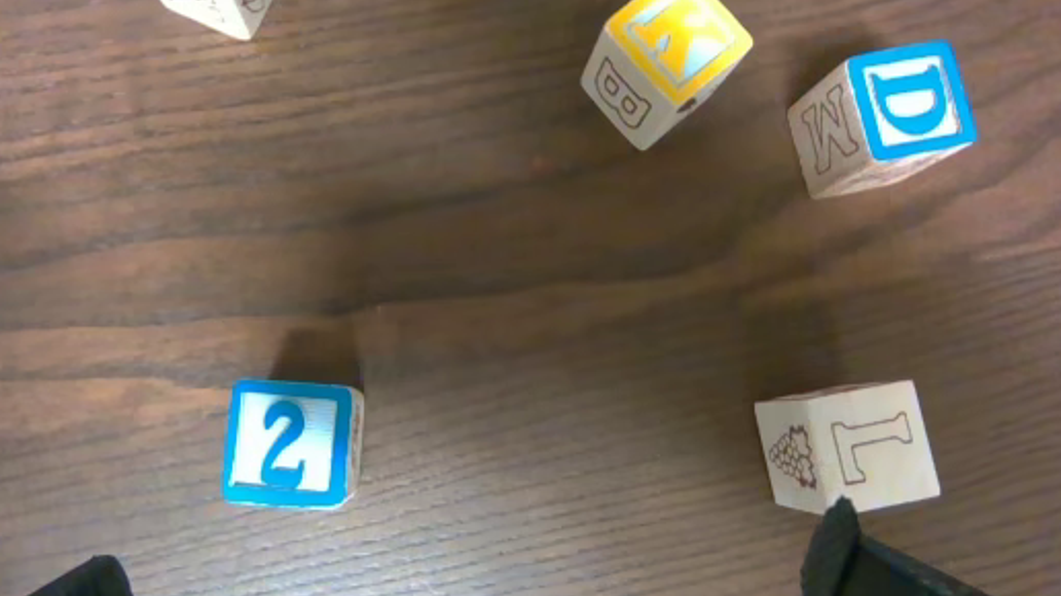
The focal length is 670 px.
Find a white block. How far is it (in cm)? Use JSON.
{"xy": [844, 436], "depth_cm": 16.9}
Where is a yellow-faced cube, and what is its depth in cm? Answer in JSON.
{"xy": [675, 42], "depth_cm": 17.8}
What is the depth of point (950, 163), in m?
0.21
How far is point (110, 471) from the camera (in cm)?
18.9
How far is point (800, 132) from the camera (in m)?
0.20
